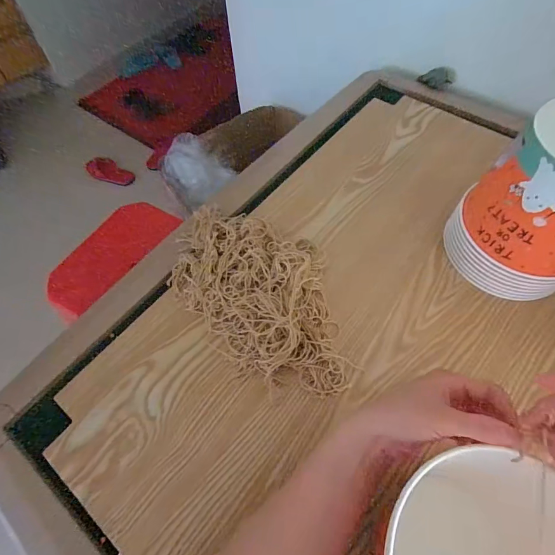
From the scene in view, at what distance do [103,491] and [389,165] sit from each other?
1.902 feet

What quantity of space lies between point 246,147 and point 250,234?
575 millimetres

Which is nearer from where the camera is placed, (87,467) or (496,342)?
(87,467)

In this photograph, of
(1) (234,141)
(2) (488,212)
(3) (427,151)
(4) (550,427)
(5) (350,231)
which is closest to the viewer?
(4) (550,427)

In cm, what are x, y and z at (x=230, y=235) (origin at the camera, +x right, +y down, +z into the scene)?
(-6.2, -5.5, 46.3)

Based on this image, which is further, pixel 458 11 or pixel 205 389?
pixel 458 11

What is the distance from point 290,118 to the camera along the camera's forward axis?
978 mm

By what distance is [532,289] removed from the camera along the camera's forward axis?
16.68 inches

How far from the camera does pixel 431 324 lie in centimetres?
44.5

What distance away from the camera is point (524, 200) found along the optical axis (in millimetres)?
362

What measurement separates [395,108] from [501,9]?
0.342m

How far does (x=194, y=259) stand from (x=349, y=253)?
0.692 ft

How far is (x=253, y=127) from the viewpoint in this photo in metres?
0.969

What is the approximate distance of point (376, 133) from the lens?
0.613 meters

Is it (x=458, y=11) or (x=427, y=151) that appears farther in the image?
(x=458, y=11)

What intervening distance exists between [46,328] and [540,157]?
0.591m

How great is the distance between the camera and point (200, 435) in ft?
1.283

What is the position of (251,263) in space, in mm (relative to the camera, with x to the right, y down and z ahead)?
(-33, -18, 438)

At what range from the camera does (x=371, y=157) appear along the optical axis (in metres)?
0.584

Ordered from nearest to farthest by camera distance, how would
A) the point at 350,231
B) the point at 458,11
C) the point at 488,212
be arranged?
the point at 488,212, the point at 350,231, the point at 458,11

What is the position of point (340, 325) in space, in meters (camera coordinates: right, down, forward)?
(0.078, 0.060, 0.443)

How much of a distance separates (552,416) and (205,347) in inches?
13.23

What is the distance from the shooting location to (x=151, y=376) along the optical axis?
0.419 meters
